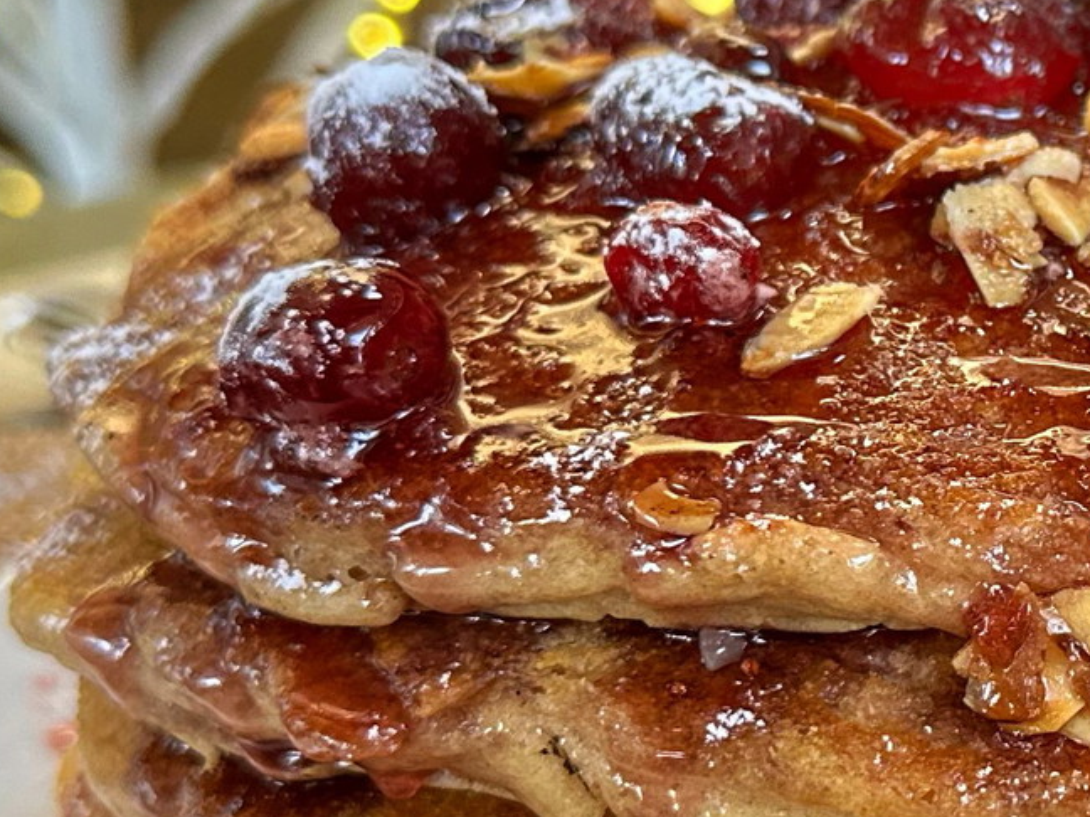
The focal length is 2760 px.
At what distance from the camera does the red berry located at column 963, row 46 appear? Roughly is fine. Write numbers in words.
twenty centimetres

